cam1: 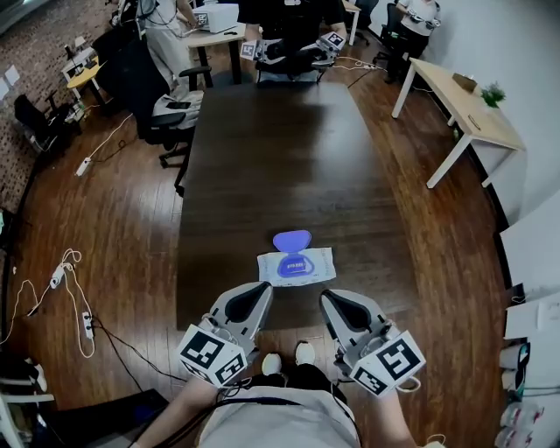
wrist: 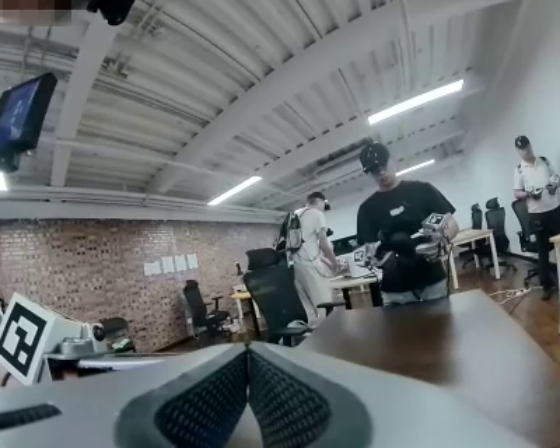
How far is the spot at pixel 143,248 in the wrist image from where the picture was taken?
It's 3.20 metres away.
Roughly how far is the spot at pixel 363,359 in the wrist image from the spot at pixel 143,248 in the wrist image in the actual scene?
Best guess: 3.73 metres.
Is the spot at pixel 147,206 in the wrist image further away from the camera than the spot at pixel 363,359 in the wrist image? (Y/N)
Y
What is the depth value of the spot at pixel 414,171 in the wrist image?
Roughly 4.64 metres.
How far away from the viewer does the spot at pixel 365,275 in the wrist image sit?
I'd estimate 2.14 metres.
